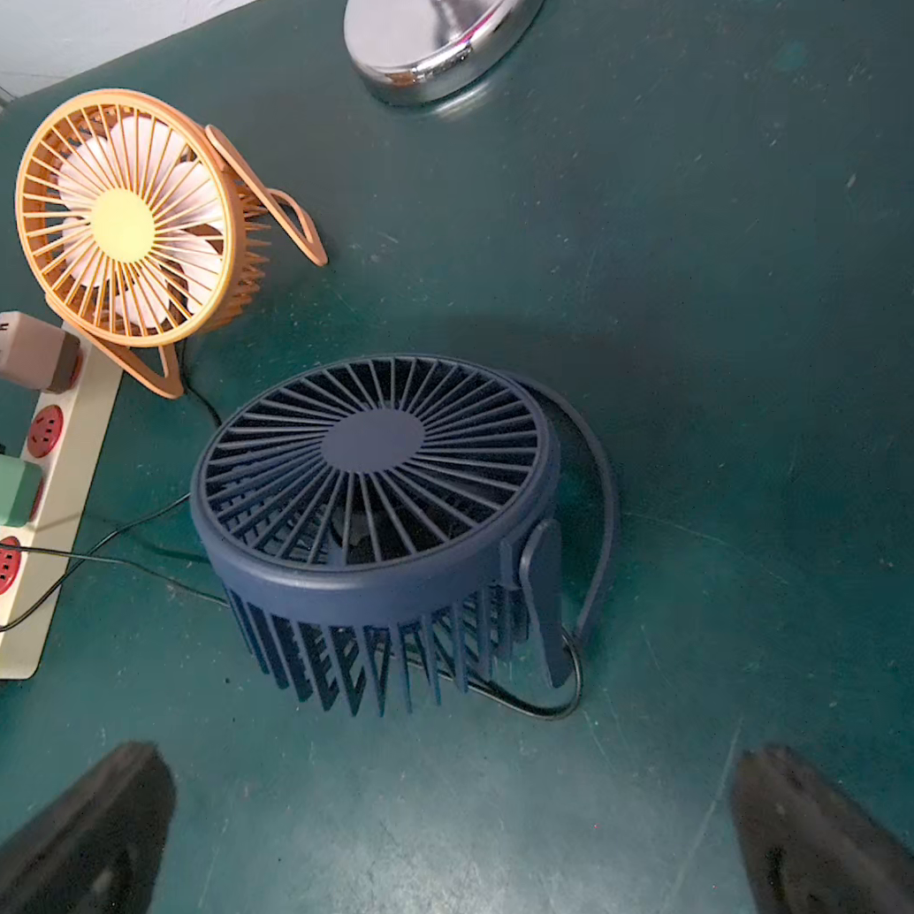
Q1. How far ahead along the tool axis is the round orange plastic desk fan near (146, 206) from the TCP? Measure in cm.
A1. Approx. 30 centimeters.

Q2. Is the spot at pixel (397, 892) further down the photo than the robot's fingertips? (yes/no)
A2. Yes.

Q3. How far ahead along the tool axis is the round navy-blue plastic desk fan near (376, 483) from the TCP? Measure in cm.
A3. Approx. 11 centimeters.

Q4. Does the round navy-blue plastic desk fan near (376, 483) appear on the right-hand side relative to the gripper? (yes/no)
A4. no

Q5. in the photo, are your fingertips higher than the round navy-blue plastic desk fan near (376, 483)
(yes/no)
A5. No.

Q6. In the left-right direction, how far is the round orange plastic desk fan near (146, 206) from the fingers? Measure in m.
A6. It comes to 0.17 meters to the left.

